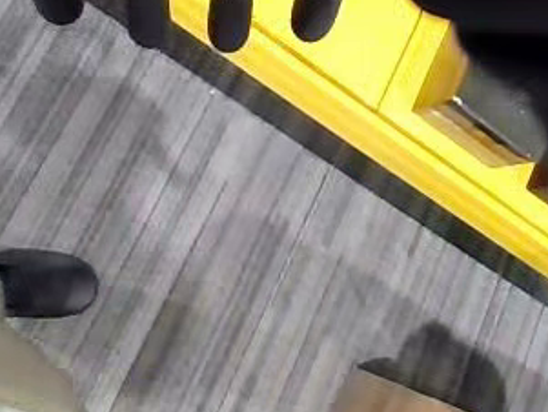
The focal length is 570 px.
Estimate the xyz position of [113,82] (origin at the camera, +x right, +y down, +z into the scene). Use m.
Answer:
(-0.171, -0.131, 0.585)

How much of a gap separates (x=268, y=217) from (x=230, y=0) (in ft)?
1.627

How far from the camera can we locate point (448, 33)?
0.490 m

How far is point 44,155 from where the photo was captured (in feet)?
1.811

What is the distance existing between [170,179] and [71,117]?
0.123 meters

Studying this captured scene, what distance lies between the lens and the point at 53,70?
1.827 feet

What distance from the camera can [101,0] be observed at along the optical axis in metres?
0.576

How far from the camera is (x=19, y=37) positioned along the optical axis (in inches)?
21.34

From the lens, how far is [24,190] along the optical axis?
541mm

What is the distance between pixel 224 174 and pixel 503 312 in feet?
1.410

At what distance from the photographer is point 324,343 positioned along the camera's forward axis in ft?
2.250

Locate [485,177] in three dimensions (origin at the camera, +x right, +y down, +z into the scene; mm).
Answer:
(177, -25, 514)

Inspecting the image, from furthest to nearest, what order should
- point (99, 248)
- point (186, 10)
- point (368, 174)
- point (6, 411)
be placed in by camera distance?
point (368, 174), point (99, 248), point (186, 10), point (6, 411)

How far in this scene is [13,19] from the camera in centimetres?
54.0

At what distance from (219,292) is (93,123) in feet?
0.759

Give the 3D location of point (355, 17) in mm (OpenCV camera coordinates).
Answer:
(63, -149, 458)

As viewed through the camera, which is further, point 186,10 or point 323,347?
point 323,347

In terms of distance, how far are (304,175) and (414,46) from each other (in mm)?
239

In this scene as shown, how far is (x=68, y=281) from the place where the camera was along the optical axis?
55.4cm

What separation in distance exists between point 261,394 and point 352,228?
224 millimetres

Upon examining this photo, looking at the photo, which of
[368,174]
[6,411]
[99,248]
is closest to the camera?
[6,411]

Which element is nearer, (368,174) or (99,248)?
(99,248)
